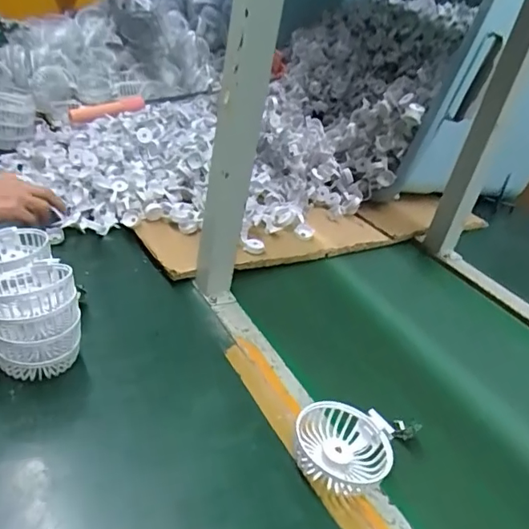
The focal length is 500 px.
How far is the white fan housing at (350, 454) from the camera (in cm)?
48.2
